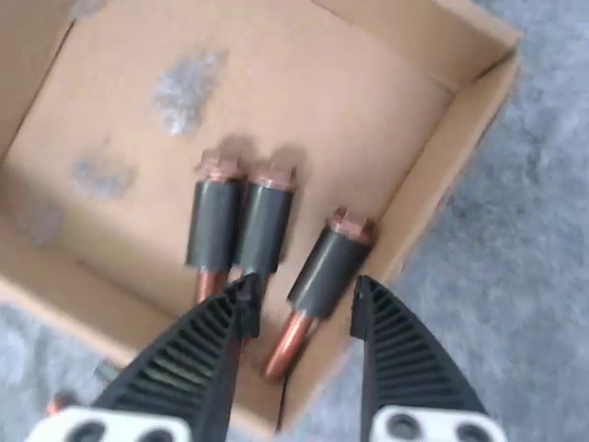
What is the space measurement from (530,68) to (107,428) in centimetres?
19.0

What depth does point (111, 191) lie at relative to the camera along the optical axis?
0.182 m

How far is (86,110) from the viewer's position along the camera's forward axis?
182 mm

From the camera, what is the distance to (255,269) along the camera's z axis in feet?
0.537

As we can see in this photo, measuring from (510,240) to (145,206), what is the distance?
155 mm

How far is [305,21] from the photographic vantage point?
0.575ft

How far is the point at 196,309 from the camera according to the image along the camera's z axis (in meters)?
0.108

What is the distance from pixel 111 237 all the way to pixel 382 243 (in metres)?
0.116

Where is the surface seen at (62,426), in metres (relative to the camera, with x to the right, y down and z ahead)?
(-0.039, 0.035, 0.070)

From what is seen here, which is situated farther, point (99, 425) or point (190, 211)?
point (190, 211)

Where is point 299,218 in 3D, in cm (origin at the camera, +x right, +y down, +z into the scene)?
(0.4, 0.0, 17.7)

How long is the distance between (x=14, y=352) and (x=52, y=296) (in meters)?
0.066

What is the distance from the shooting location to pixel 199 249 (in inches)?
6.34

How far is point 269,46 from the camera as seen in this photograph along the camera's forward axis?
17.6 cm

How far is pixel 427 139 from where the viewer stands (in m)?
0.173

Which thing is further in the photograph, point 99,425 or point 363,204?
point 363,204
